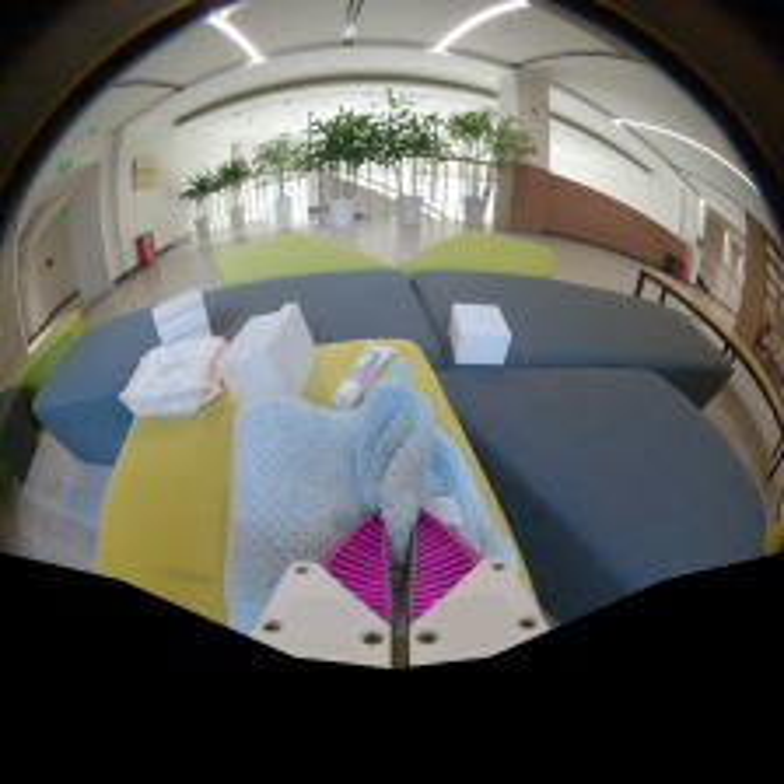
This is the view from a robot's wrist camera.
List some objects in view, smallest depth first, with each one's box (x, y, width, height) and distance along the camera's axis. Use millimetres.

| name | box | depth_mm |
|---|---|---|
| white box | [217, 304, 98, 102] | 282 |
| white wipes package | [119, 336, 109, 80] | 304 |
| toothpaste tube | [332, 346, 64, 64] | 364 |
| white box | [448, 304, 63, 60] | 436 |
| white box | [150, 290, 64, 56] | 446 |
| dark blue ottoman | [413, 270, 319, 136] | 571 |
| green ottoman | [214, 234, 178, 53] | 1006 |
| green ottoman | [399, 231, 154, 49] | 1072 |
| green potted plant | [308, 108, 70, 120] | 2769 |
| green potted plant | [374, 91, 67, 133] | 2853 |
| green potted plant | [178, 172, 39, 70] | 4135 |
| green potted plant | [217, 158, 35, 76] | 4224 |
| green potted plant | [256, 136, 52, 88] | 4253 |

